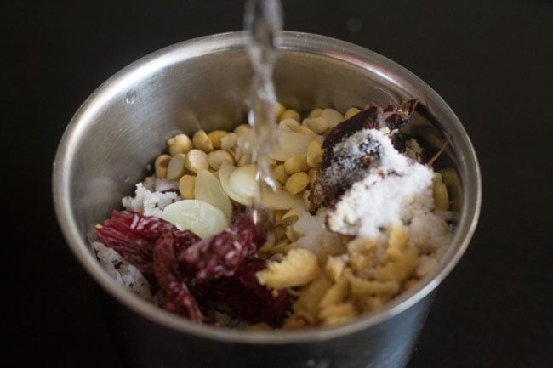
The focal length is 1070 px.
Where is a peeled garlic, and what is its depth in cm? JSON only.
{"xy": [196, 217], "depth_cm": 27.8}
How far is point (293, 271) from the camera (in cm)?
24.5
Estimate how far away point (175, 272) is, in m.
0.25
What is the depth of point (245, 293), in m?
0.25
